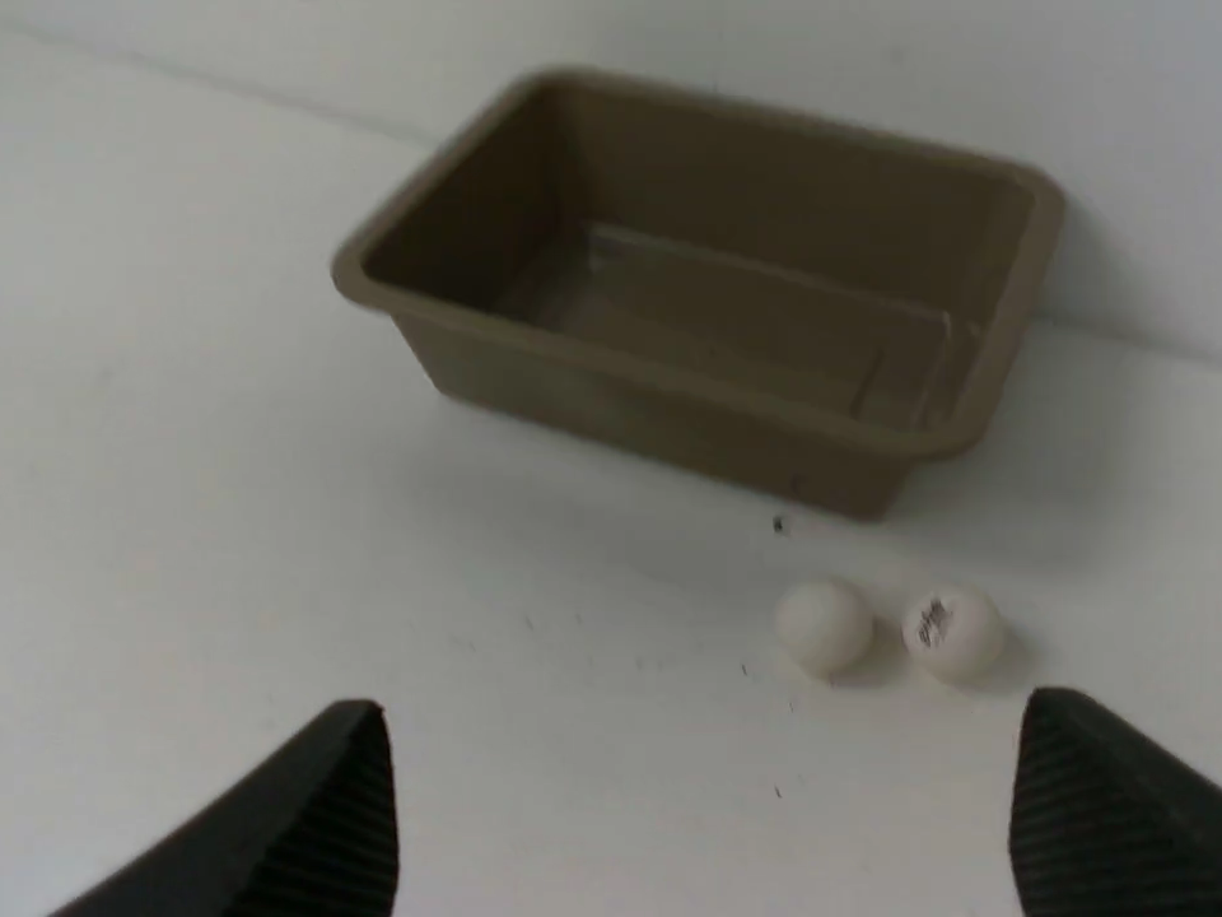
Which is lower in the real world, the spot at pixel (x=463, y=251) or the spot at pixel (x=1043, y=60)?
The spot at pixel (x=463, y=251).

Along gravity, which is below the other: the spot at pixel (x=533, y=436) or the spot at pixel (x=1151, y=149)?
The spot at pixel (x=533, y=436).

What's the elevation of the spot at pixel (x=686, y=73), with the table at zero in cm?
9.4 cm.

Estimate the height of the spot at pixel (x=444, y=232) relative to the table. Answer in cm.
5.6 cm.

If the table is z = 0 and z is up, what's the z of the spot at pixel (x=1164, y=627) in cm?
0.0 cm.

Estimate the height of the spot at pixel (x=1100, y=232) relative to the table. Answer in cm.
6.2 cm.

